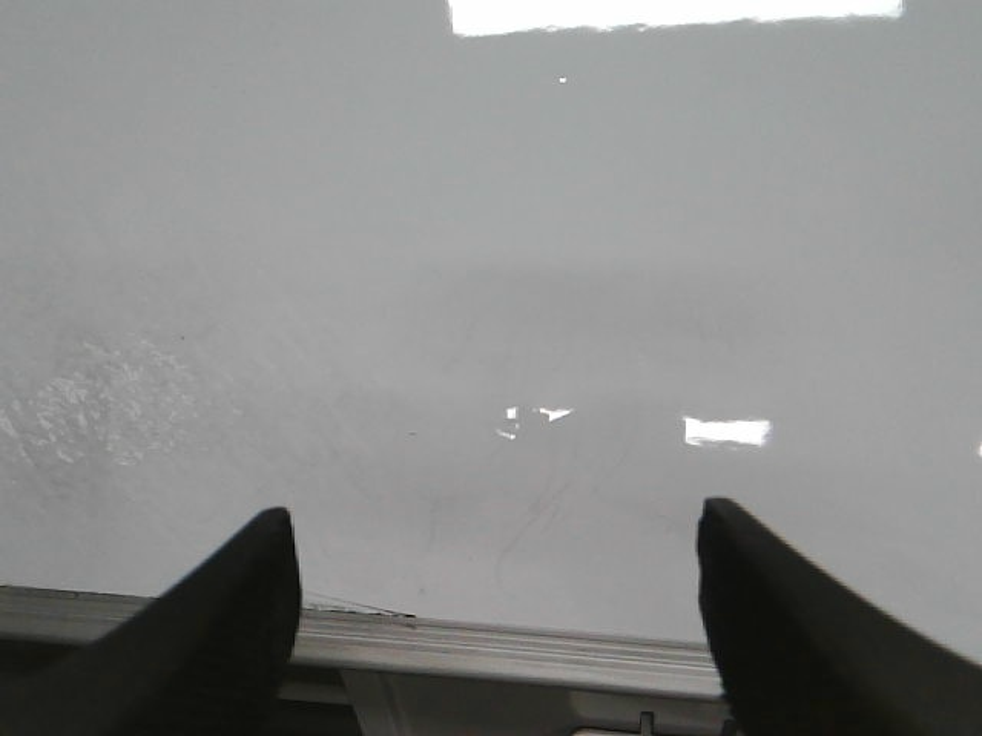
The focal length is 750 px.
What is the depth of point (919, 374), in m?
0.256
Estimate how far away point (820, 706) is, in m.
0.072
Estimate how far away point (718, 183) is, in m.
0.267
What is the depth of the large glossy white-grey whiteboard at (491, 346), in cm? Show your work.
True span ≈ 21.6 cm
Endpoints: (491, 37), (491, 621)
Apparent span = 621 - 37 = 584 px
Depth = focal length · true span / apparent span = 750 · 21.6 / 584 = 27.7 cm
